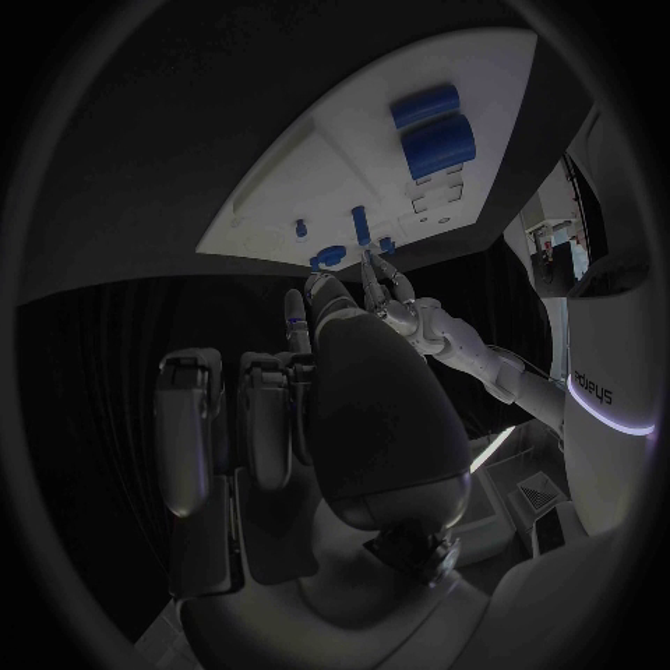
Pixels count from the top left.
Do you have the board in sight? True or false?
True

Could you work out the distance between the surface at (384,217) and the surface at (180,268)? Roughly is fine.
~36 cm

